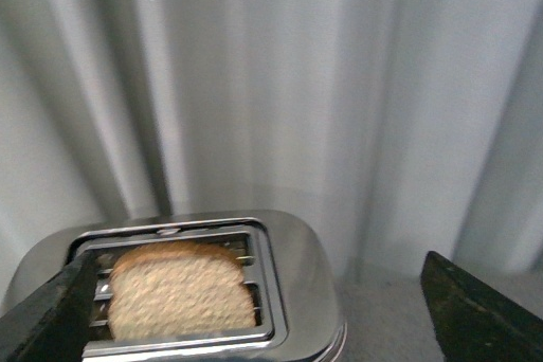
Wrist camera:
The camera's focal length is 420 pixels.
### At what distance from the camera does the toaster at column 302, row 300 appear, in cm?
Estimated at 30.5 cm.

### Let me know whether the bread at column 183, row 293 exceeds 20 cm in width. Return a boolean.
False

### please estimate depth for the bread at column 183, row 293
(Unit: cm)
I'd say 31.3 cm.

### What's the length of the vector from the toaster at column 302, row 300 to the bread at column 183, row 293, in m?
It comes to 0.087 m.

